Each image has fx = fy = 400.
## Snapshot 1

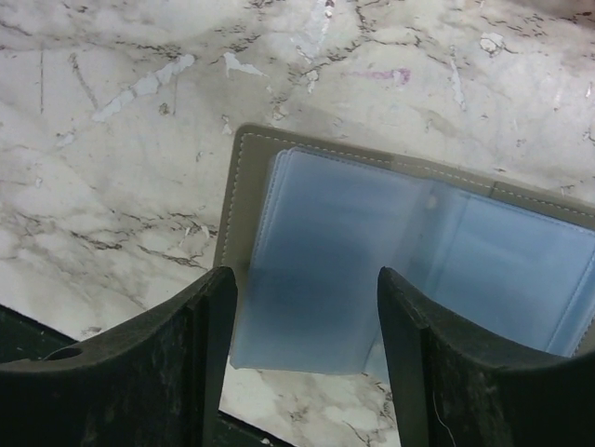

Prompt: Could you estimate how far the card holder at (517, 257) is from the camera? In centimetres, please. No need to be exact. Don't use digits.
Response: Fifteen centimetres

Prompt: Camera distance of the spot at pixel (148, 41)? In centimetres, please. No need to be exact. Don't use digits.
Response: Eighteen centimetres

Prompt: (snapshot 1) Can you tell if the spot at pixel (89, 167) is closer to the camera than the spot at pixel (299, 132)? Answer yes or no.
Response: No

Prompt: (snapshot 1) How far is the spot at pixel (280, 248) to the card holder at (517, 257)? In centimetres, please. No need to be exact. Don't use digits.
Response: Nine centimetres

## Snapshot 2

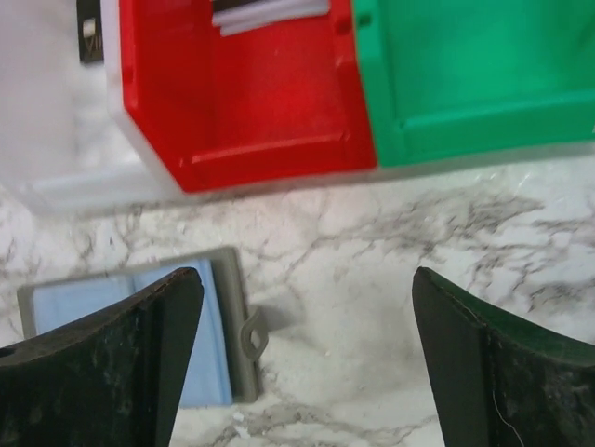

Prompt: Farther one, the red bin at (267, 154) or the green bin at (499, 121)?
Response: The red bin

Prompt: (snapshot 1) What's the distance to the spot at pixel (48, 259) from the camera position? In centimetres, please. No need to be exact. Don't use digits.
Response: Twenty-three centimetres

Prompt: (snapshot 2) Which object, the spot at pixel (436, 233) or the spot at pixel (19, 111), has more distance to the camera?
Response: The spot at pixel (19, 111)

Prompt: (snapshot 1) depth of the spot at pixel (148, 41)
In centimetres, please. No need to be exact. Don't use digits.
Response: Eighteen centimetres

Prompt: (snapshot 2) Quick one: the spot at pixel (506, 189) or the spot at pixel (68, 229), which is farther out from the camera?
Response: The spot at pixel (68, 229)

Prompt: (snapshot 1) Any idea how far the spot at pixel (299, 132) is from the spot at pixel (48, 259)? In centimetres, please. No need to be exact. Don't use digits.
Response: Sixteen centimetres

